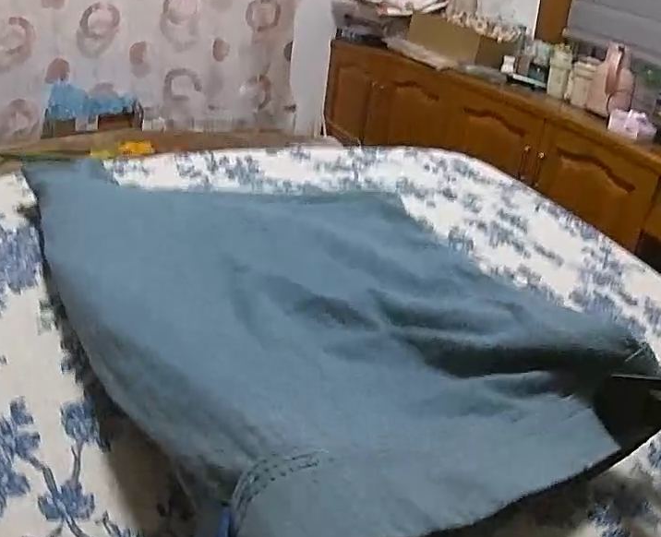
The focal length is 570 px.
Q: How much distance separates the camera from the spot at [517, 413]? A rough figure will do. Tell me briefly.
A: The depth is 7 in.
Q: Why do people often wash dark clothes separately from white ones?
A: Dye from dark clothes can run and stain the white ones.
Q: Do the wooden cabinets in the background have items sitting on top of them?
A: Yes, they do.
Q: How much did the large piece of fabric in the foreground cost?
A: The photo can't tell.
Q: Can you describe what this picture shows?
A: A blue-grey piece of fabric lies spread on a white surface with a blue floral pattern, with wooden cabinets and a pink patterned curtain or wall behind it.
